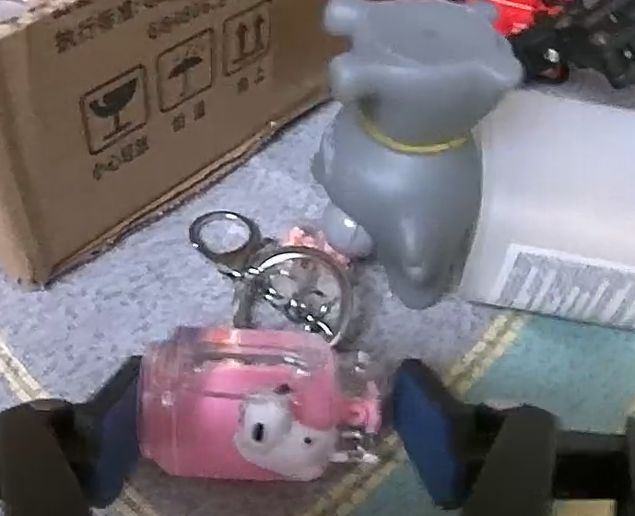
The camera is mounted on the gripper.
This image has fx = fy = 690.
The depth at the box at x=148, y=34 is 15.9 cm.
The camera is separated from pixel x=405, y=261 by 17.4 cm.
Out of the pink cartoon keychain case at x=231, y=421 and pixel x=478, y=286, closest to the camera is the pink cartoon keychain case at x=231, y=421.
Of pixel x=25, y=321 and pixel x=261, y=455, the one sitting further away is pixel x=25, y=321.
The depth of pixel x=564, y=285 is 18.0 cm.
The depth at pixel x=205, y=249 is 19.3 cm.
